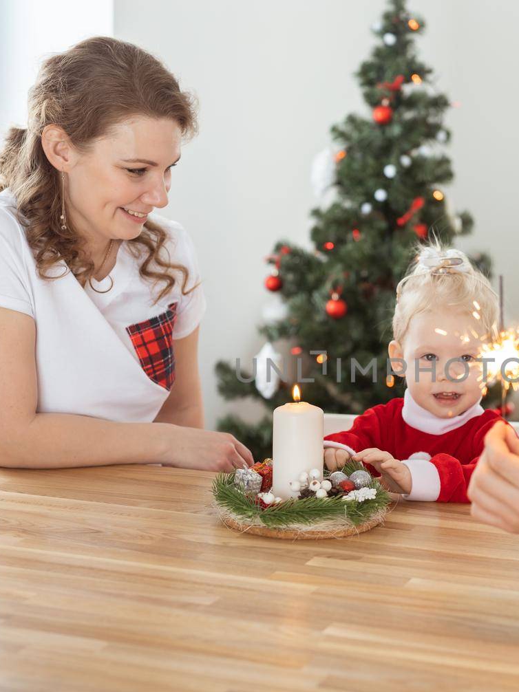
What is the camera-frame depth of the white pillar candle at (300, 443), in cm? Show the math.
Edges: (295, 401), (295, 497)
Real span across the view ≈ 12.7 cm
Span in pixels = 497 - 401 = 96 px
Focal length ≈ 1040 px
Distance = focal length · real span / span in pixels = 1040 · 12.7 / 96 = 137.6 cm
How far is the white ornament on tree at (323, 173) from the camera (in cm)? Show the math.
Edges: (325, 148), (319, 198)
Real span across the view ≈ 17.7 cm
Span in pixels = √((325 - 319)² + (198 - 148)²) = 50 px
Distance = focal length · real span / span in pixels = 1040 · 17.7 / 50 = 368.2 cm
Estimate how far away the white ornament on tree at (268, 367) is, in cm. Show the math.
Edges: (269, 342), (267, 399)
Real span across the view ≈ 20.2 cm
Span in pixels = √((269 - 267)² + (399 - 342)²) = 57 px
Distance = focal length · real span / span in pixels = 1040 · 20.2 / 57 = 368.6 cm
